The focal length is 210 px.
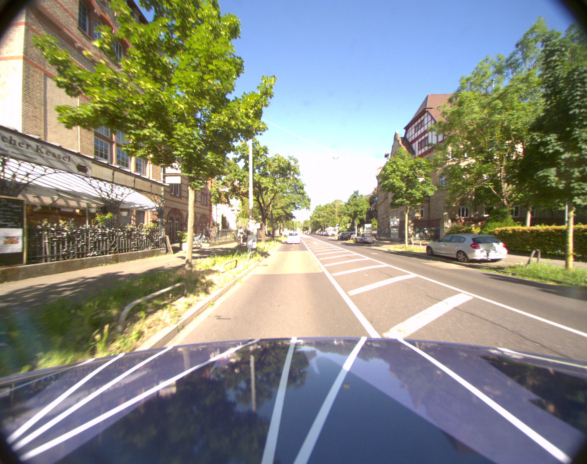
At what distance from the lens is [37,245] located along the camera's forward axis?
5610 millimetres

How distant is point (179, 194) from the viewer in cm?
2298

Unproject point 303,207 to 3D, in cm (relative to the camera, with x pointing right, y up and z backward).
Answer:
(160, 513, -3906)

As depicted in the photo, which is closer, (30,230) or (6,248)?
(6,248)

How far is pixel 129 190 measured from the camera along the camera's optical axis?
8.67m

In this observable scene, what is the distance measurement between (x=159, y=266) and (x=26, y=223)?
3.67 metres

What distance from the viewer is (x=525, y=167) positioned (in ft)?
24.4

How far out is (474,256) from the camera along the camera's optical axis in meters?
9.61

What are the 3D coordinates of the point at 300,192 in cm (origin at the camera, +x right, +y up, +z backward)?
(108, 814, -3977)

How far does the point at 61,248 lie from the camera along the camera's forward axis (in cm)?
621

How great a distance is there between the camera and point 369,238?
25.5 m

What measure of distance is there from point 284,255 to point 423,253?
386 inches

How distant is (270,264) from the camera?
10826mm

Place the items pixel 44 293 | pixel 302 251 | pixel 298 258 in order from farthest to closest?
pixel 302 251
pixel 298 258
pixel 44 293

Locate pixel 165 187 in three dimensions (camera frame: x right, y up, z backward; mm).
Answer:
(-6648, 2398, -10619)

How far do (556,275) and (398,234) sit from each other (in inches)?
930

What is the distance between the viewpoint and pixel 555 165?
24.4ft

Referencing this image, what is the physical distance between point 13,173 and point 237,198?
12.4 m

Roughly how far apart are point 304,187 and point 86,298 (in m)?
40.0

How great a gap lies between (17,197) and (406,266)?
1317 cm

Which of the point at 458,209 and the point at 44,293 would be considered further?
the point at 458,209

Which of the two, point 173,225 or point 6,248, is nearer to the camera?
point 6,248

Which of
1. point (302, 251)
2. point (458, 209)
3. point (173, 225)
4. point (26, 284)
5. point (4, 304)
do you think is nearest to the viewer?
point (4, 304)
